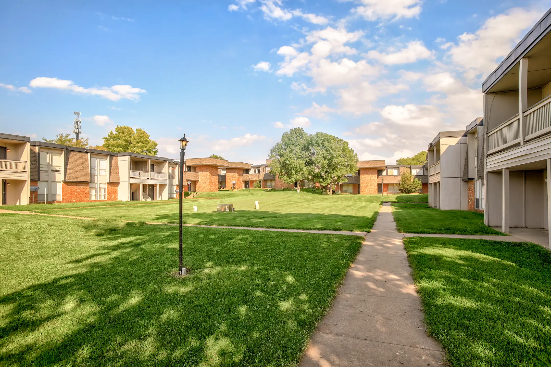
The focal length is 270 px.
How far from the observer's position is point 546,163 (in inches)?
329

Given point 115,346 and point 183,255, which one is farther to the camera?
point 183,255

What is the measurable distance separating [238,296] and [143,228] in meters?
8.61

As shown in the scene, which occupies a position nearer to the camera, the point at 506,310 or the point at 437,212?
the point at 506,310

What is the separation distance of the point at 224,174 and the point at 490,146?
50.0 m

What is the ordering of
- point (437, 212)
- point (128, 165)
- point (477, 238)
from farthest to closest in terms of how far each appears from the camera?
point (128, 165)
point (437, 212)
point (477, 238)

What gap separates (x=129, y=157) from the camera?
32.5 meters

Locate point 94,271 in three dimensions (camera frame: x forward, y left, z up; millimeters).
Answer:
(5555, 3669, -1792)

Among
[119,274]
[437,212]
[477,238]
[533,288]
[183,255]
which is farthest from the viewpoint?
[437,212]

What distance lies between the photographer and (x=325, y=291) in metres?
4.49

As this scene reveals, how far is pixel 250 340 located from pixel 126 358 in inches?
49.8

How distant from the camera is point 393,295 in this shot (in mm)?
4512

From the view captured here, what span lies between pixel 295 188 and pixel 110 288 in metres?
47.5

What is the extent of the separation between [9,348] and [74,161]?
31019 mm

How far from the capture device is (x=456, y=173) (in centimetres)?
1827

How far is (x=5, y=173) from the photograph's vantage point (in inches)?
878

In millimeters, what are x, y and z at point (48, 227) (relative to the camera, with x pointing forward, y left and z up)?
(10492, 8680, -1705)

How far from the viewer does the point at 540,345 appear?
288 cm

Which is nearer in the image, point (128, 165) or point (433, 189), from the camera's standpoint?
point (433, 189)

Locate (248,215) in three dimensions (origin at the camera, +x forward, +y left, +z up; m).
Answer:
(17.56, 1.73, -2.04)

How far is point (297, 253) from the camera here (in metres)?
7.02

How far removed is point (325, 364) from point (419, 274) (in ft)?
11.4

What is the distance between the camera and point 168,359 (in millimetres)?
2730
